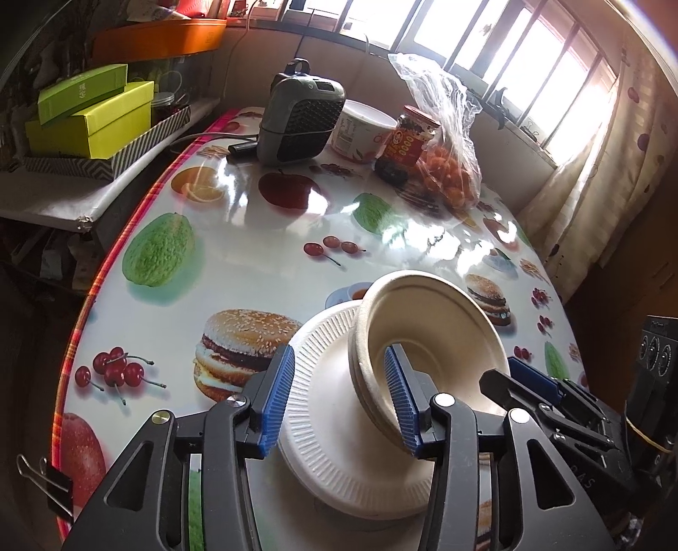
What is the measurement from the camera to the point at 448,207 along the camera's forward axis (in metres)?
0.450

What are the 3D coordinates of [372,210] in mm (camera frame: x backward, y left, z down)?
(-345, -48, -101)

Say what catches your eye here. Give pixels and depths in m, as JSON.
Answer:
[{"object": "small heater", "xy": [303, 123], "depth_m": 0.285}, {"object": "sauce jar", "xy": [404, 143], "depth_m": 0.362}]

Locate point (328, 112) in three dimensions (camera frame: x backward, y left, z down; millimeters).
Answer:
(-296, 12, -231)

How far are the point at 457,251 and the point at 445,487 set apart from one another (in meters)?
0.371

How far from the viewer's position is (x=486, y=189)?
60.7 cm

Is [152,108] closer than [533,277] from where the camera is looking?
Yes

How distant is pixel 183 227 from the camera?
22.8cm

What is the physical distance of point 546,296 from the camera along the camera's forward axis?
401 millimetres

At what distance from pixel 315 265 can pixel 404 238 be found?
141 millimetres

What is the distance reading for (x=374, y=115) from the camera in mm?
390

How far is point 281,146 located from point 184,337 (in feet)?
0.839

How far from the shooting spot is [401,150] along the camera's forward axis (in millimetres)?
372

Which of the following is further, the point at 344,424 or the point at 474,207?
the point at 474,207

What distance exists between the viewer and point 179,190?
0.831 feet

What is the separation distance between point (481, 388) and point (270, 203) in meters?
0.280

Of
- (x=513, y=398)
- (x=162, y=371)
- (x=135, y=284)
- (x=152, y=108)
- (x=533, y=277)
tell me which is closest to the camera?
(x=513, y=398)

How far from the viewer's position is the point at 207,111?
1.445ft
